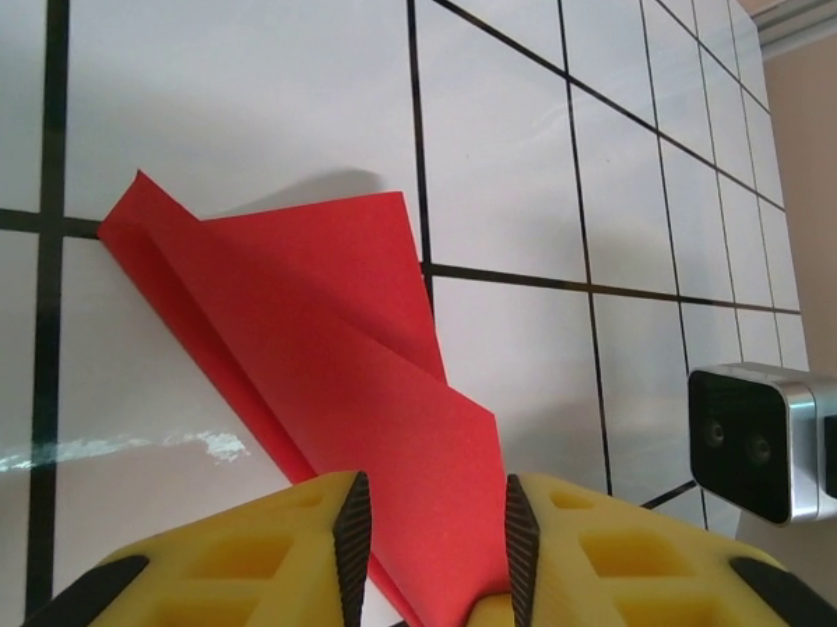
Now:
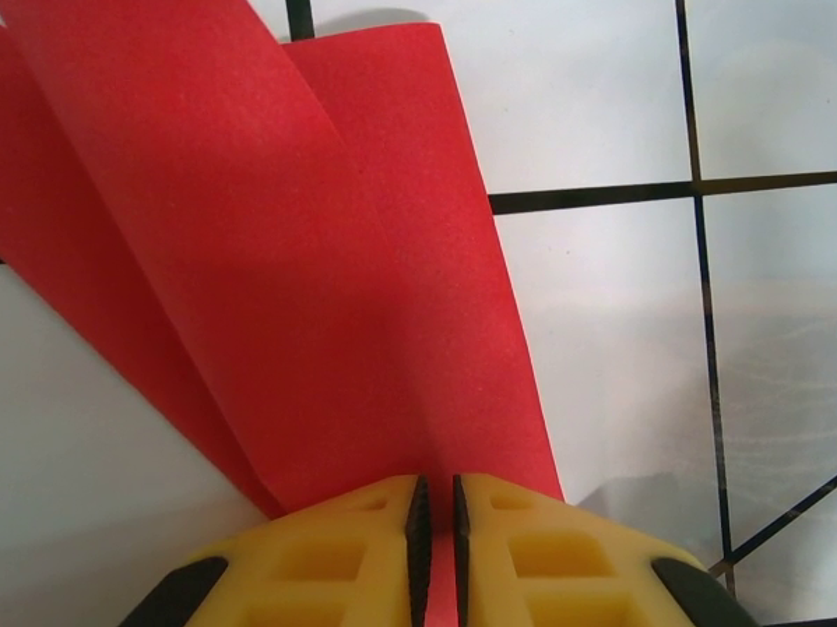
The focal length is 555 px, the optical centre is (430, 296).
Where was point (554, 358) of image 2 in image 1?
[521, 367]
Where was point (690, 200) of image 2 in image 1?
[585, 294]
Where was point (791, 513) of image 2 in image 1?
[650, 507]
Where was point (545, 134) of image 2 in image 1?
[518, 247]
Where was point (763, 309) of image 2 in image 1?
[628, 369]
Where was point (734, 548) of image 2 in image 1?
hidden
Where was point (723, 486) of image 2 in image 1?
[609, 475]
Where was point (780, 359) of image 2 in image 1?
[639, 403]
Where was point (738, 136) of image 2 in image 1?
[611, 265]
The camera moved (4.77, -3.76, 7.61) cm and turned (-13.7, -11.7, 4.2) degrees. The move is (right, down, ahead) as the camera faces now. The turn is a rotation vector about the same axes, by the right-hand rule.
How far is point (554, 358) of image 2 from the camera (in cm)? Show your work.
In image 1: (521, 367)
Lens distortion: small
Corrected for the turn = (521, 367) rotated by (13.7, 11.7, -4.2) degrees = (644, 222)
Parallax in y = 222 − 358 = -136 px
Pixels from centre = 222 − 296 = -74 px
Depth = (focal length × move down − pixels from centre × move ahead) / parallax = (555 × (-3.76) − (-74) × 7.61) / (-136) = (-2086.8 − (-563.14)) / (-136) = -1523.66 / (-136) = 11.2 cm
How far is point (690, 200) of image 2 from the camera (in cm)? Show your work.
In image 1: (585, 294)
Lens distortion: small
Corrected for the turn = (585, 294) rotated by (13.7, 11.7, -4.2) degrees = (719, 135)
Parallax in y = 135 − 200 = -65 px
Pixels from centre = 135 − 296 = -161 px
Depth = (focal length × move down − pixels from centre × move ahead) / parallax = (555 × (-3.76) − (-161) × 7.61) / (-65) = (-2086.8 − (-1225.21)) / (-65) = -861.59 / (-65) = 13.3 cm
